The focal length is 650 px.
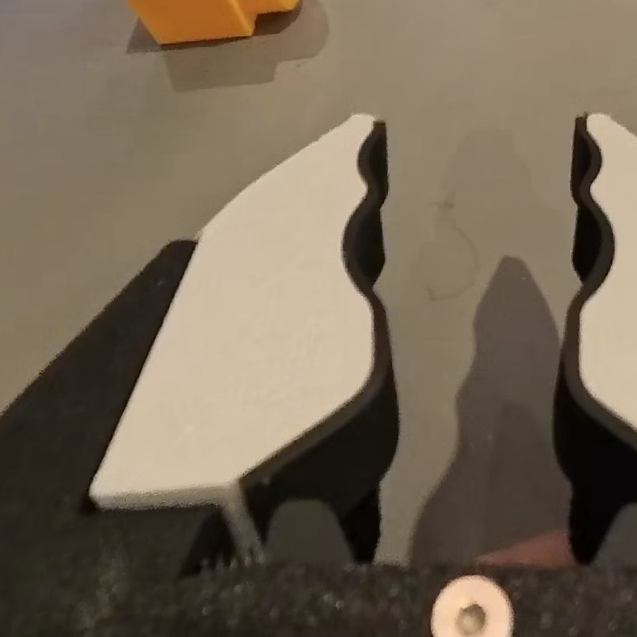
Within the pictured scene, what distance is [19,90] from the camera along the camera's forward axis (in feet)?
0.888

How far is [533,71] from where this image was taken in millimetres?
199

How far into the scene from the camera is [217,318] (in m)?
0.087

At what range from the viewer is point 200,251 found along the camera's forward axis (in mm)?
96

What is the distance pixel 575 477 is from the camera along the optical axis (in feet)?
0.253
